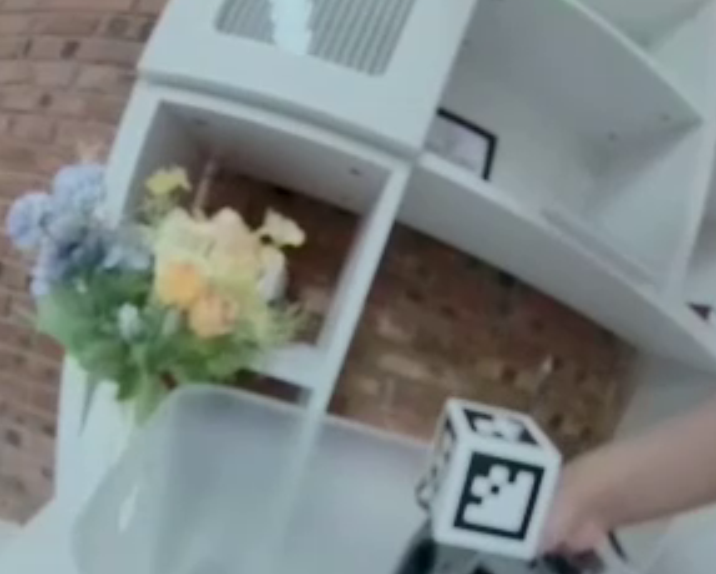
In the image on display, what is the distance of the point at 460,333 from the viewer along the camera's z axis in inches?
29.19

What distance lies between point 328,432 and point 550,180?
63.6 centimetres

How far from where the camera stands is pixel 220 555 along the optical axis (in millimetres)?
295

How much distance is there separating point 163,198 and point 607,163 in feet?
2.526

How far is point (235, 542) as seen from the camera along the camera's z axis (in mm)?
300

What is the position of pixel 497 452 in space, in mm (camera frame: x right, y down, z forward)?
(83, 91, 194)

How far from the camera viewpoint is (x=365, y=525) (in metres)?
0.331

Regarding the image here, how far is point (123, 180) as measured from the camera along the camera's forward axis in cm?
36.6

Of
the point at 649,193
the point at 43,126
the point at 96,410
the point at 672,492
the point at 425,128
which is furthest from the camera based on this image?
the point at 43,126

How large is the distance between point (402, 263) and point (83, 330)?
560 millimetres

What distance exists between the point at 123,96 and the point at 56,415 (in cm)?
65.2

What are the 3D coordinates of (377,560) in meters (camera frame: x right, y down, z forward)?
(0.026, 0.290, 0.330)

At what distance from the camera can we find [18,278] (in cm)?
62.0

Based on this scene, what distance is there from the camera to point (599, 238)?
1.377 feet

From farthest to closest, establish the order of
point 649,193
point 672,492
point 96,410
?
point 649,193 → point 96,410 → point 672,492

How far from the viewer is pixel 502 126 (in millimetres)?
686

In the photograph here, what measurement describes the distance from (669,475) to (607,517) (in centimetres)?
5.2

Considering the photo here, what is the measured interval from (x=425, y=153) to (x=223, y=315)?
0.276 metres

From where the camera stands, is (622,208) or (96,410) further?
(622,208)

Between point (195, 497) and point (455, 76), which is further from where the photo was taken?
point (455, 76)

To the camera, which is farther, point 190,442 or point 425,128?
point 425,128

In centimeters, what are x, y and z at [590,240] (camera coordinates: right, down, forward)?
(27.1, -6.8, 42.7)

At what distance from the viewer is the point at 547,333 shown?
0.772m
